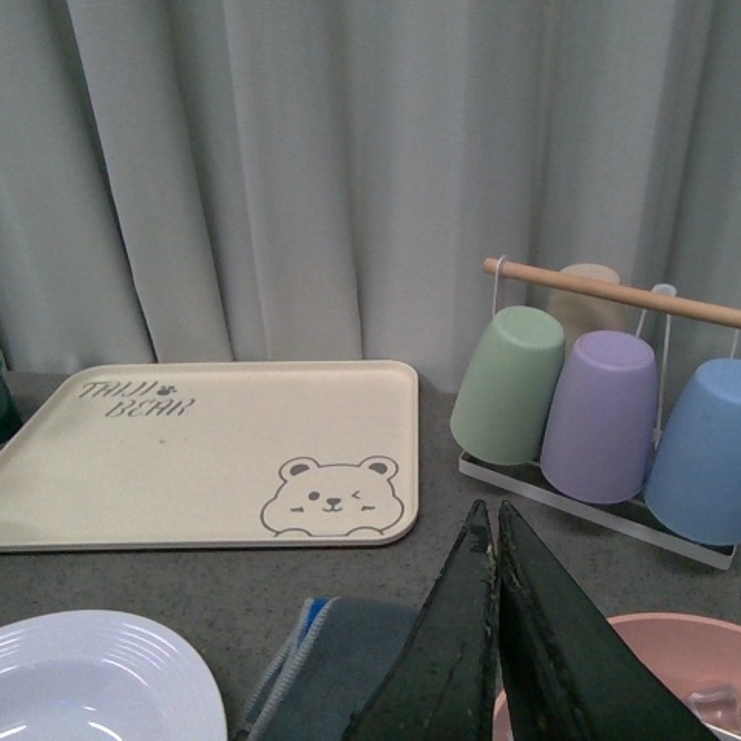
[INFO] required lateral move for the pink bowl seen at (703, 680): right
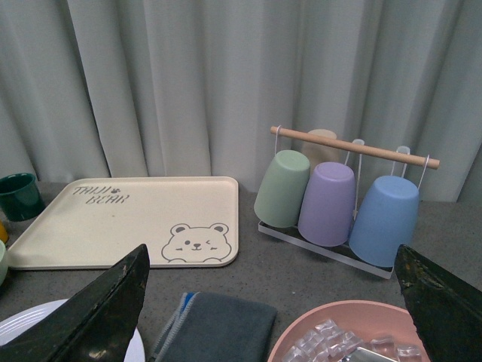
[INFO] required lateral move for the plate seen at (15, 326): left
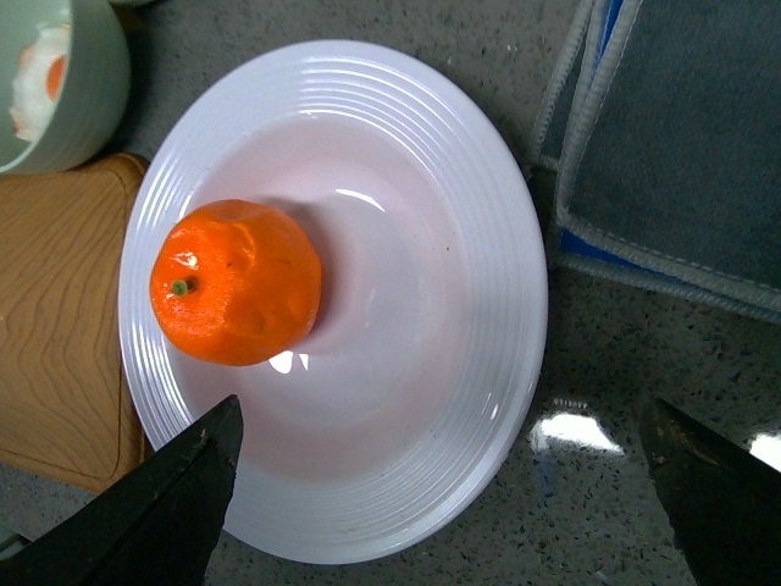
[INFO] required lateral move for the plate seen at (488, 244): right
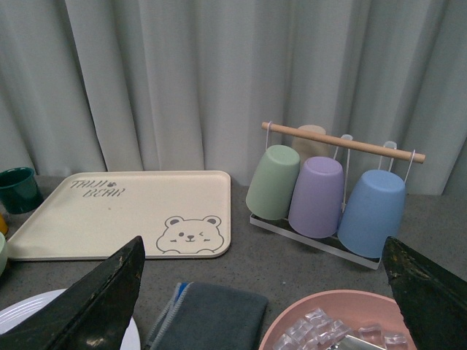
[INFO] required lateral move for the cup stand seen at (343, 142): right
